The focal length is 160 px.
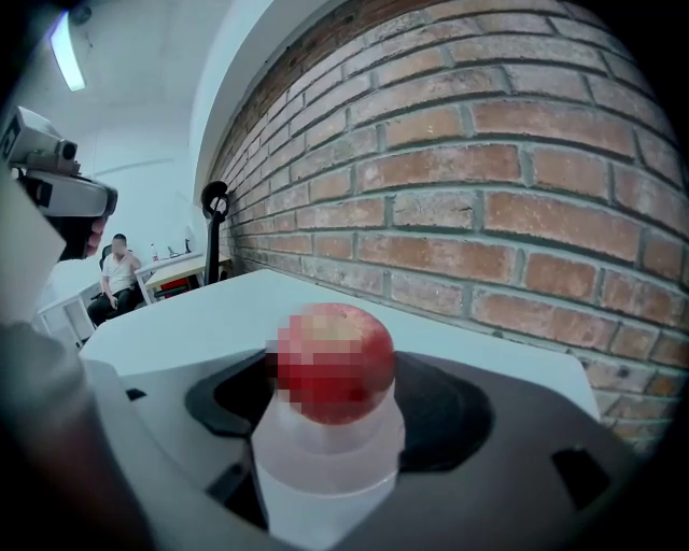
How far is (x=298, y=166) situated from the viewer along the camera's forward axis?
0.329m

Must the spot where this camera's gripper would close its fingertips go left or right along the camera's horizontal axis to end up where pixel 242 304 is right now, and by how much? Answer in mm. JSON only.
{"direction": "left", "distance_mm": 206}

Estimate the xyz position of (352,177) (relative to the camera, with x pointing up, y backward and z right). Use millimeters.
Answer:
(168, -252, 21)

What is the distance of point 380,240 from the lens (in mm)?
254

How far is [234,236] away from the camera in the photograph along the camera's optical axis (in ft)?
2.667

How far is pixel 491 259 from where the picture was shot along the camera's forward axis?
0.508 ft

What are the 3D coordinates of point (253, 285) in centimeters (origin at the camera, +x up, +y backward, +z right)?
(-2.9, -42.1, -24.2)

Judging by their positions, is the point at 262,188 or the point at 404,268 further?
the point at 262,188

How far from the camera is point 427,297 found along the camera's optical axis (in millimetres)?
225

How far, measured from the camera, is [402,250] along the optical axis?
0.766 ft

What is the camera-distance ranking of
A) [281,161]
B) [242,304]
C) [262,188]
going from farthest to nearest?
[262,188], [281,161], [242,304]

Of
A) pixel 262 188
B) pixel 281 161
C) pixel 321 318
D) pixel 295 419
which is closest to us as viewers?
pixel 321 318

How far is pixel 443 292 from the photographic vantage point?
0.682 feet

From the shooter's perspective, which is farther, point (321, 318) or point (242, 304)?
point (242, 304)

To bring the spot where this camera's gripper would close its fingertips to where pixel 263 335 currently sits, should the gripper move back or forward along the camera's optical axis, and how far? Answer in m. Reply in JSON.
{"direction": "forward", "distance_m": 0.120}

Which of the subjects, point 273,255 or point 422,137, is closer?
point 422,137

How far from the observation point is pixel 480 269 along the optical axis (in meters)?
0.167

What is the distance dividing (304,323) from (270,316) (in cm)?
21.9

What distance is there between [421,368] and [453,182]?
0.210 meters

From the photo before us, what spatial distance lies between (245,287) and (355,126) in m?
0.448

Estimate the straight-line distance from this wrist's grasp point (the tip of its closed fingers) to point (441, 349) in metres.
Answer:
0.156

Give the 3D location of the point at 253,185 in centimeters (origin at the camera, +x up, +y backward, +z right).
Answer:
(32.7, -50.7, -31.5)

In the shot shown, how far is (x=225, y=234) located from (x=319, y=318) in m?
1.208

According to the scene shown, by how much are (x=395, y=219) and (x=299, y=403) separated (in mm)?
240

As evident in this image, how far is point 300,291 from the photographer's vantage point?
37.3 centimetres

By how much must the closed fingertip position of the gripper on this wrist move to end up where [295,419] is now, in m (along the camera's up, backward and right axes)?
(-0.075, -0.008, -0.033)

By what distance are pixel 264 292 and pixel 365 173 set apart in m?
0.339
